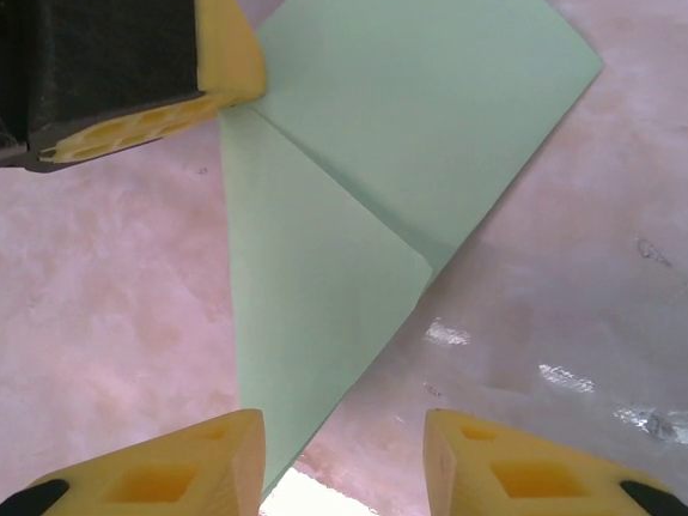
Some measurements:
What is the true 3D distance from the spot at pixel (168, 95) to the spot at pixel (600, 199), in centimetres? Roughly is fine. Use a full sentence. The spot at pixel (168, 95) and the spot at pixel (600, 199) sit about 14 cm from each other.
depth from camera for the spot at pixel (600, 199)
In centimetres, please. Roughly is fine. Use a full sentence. The estimated depth of the spot at pixel (600, 199) from the camera is 16 cm.
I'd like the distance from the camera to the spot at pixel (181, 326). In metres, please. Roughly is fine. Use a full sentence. The estimated depth of the spot at pixel (181, 326) from the camera is 0.20 m.
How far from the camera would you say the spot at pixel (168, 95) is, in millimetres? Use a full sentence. Relative to the camera, the spot at pixel (168, 95) sits at a depth of 96 mm.
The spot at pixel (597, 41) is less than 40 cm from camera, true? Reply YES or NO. YES
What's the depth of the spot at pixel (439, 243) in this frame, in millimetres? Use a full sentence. The camera is separated from the spot at pixel (439, 243) by 171 mm.
